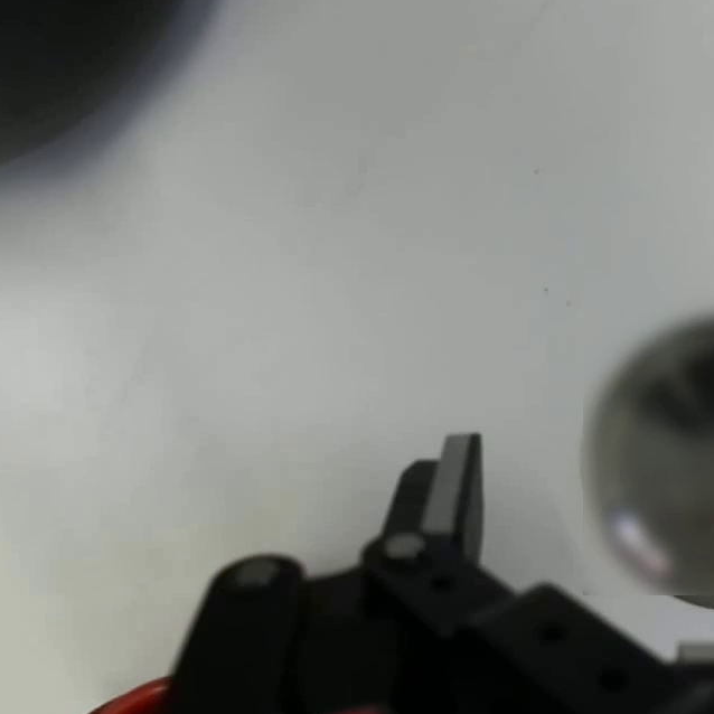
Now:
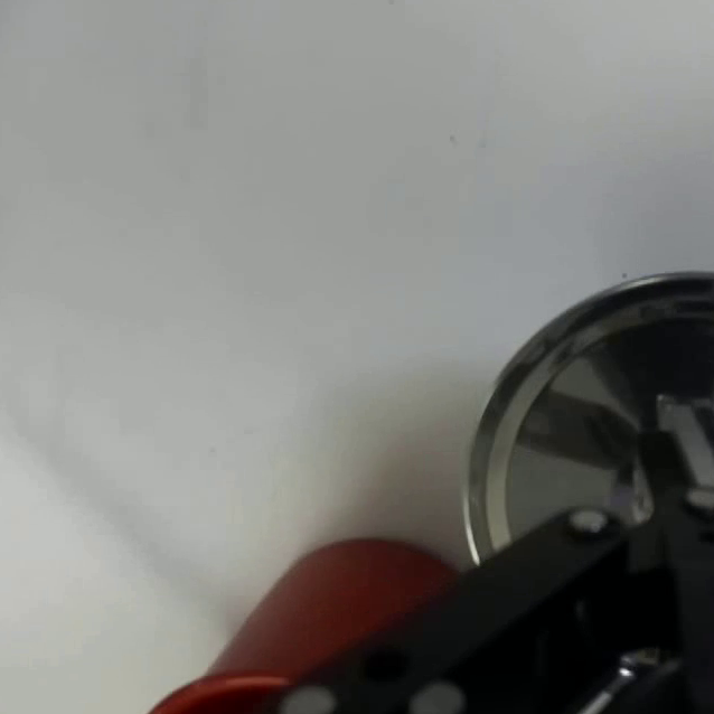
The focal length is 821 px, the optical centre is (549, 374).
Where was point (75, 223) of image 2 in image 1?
[220, 249]
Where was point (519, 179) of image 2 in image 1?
[595, 343]
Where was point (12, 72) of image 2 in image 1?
[222, 119]
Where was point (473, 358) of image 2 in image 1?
[505, 471]
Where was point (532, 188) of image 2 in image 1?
[602, 353]
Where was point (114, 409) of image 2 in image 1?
[184, 408]
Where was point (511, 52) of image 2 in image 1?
[624, 246]
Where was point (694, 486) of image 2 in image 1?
on the gripper
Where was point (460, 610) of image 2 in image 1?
on the gripper
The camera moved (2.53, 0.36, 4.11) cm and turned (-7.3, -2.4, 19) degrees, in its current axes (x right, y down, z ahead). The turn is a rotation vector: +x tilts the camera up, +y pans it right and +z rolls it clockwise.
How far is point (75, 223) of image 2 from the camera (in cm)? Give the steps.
Same point in image 1: (220, 249)
Lens distortion: small
Without the rotation = (220, 249) rotated by (7.3, 2.4, -19) degrees = (213, 254)
Parallax in x = 213 − 75 = 138 px
Pixels from centre = 213 − 549 = -336 px
Depth = (focal length × move right − pixels from centre × move ahead) / parallax = (821 × 2.53 − (-336) × 4.11) / 138 = (2077.13 − (-1380.96)) / 138 = 3458.09 / 138 = 25.1 cm
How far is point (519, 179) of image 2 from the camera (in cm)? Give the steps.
Same point in image 1: (595, 343)
Lens distortion: small
Without the rotation = (595, 343) rotated by (7.3, 2.4, -19) degrees = (600, 219)
Parallax in x = 600 − 519 = 81 px
Pixels from centre = 600 − 549 = 51 px
Depth = (focal length × move right − pixels from centre × move ahead) / parallax = (821 × 2.53 − 51 × 4.11) / 81 = (2077.13 − 209.61) / 81 = 1867.52 / 81 = 23.1 cm
